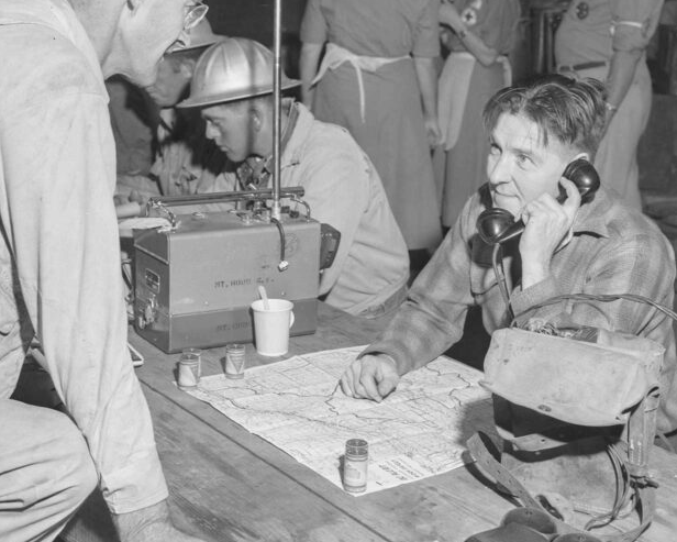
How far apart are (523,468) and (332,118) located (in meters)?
4.04

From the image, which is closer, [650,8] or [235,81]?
[235,81]

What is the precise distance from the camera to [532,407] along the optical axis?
2172mm

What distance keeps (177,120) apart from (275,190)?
1.80 m

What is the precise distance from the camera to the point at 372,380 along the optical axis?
2.84m

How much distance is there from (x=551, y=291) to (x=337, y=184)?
165 centimetres

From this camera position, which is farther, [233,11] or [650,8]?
[233,11]

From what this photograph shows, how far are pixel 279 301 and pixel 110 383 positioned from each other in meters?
1.19

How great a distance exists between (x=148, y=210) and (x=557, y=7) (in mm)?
5911

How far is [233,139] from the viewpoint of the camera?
446cm

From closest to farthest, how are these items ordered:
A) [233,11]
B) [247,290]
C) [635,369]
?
[635,369] < [247,290] < [233,11]

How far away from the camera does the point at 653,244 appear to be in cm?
288

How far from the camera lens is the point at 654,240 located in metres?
2.89

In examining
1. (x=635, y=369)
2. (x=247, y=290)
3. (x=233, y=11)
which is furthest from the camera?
(x=233, y=11)

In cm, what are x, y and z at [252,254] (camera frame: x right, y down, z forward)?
(-24, -5, 334)

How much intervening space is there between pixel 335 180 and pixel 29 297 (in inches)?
87.1

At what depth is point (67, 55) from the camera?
6.92 feet

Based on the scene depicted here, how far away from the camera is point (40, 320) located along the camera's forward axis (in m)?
2.08

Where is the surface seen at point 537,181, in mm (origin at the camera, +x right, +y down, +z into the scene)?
(509, -227, 2993)

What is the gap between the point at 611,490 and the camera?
223 cm

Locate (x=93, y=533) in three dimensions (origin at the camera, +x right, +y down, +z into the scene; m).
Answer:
(-0.48, 0.52, 2.34)

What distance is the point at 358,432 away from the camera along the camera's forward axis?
2.62m

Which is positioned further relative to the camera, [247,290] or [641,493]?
[247,290]
